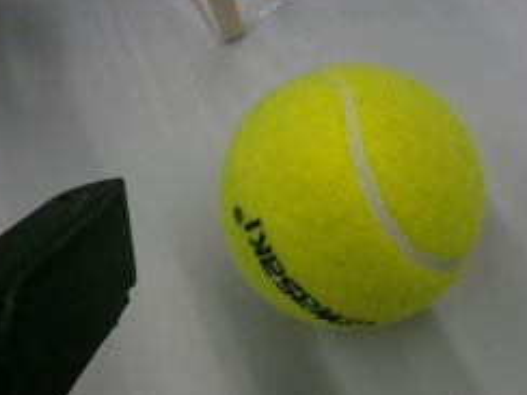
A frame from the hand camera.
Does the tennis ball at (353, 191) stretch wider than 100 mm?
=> nope
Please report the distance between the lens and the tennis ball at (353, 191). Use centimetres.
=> The depth is 9.1 cm.
